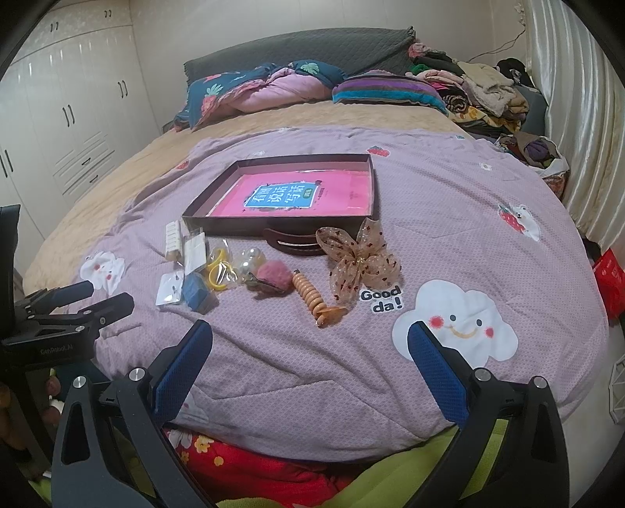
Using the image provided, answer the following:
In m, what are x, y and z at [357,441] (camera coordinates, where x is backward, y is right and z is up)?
(-0.188, 0.048, -0.188)

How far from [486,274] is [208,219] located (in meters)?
0.399

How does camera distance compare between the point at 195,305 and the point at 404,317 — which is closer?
the point at 404,317

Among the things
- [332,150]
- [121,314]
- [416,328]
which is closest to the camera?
[416,328]

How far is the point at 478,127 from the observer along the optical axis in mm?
1180

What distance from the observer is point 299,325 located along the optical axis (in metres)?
0.233

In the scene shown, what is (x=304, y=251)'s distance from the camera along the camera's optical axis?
309 millimetres

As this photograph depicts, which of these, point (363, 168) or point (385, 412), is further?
point (363, 168)

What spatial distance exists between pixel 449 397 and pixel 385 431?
172 millimetres

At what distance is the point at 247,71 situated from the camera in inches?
47.10

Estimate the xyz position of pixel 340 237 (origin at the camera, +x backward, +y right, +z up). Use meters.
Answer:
(-0.279, 0.035, 0.023)

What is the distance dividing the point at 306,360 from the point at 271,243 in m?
0.168

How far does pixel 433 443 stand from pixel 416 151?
1.917 feet

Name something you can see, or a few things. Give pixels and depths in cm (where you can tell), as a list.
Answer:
- shallow brown tray (369,175)
- blue box (194,291): 25.6 cm
- dotted bow (358,260): 27.2 cm
- pink pom clip (269,275): 26.5 cm
- orange spiral tie (310,298)

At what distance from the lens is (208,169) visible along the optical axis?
55.7cm

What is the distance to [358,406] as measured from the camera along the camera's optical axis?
0.195m

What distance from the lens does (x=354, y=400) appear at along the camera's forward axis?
198 millimetres

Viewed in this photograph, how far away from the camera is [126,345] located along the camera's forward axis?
0.786ft
